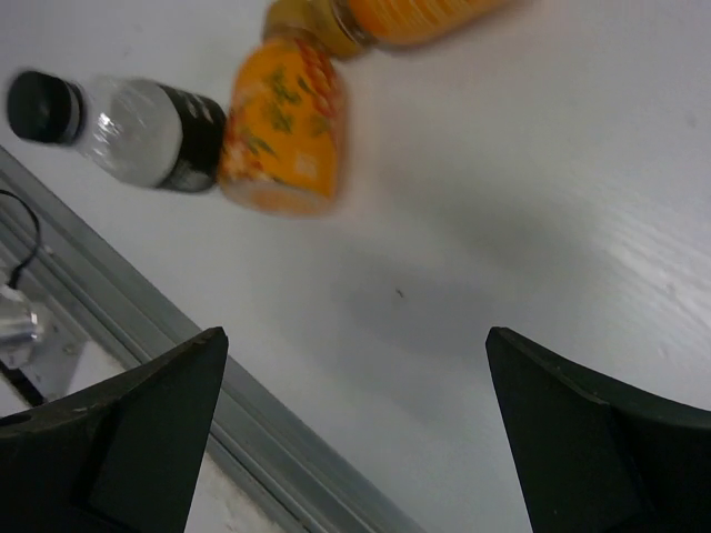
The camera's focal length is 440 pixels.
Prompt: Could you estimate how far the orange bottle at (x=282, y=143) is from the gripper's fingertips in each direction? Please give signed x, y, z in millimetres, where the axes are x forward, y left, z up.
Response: [71, 37, 87]

